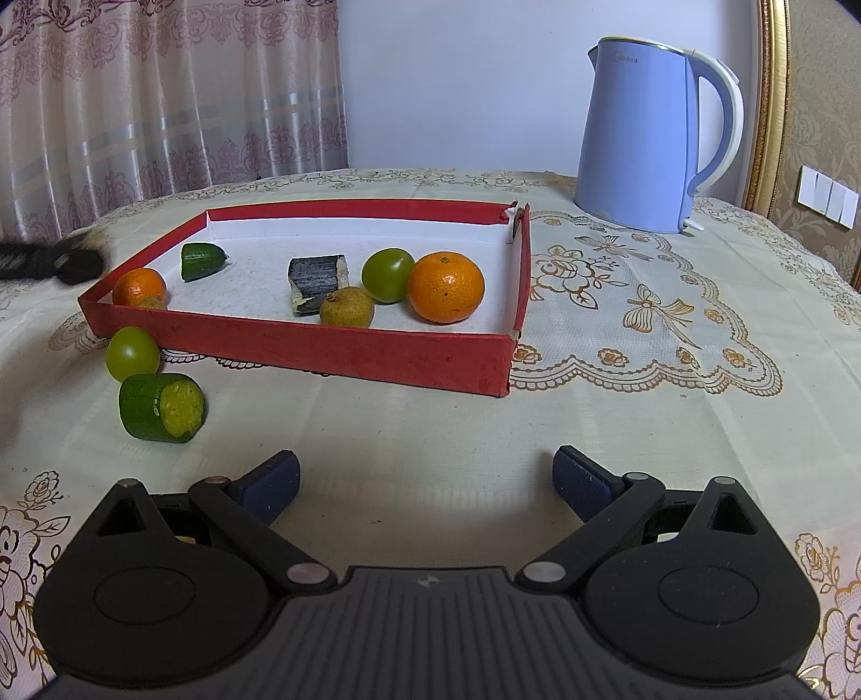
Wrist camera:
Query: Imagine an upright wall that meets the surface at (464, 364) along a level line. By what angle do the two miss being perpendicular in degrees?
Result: 87
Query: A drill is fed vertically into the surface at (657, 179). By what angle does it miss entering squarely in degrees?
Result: 85
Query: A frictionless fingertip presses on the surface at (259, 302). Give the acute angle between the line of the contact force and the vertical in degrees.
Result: 1
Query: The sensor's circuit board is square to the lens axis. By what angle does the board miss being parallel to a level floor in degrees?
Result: 53
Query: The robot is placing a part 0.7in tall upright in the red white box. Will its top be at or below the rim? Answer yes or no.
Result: Yes
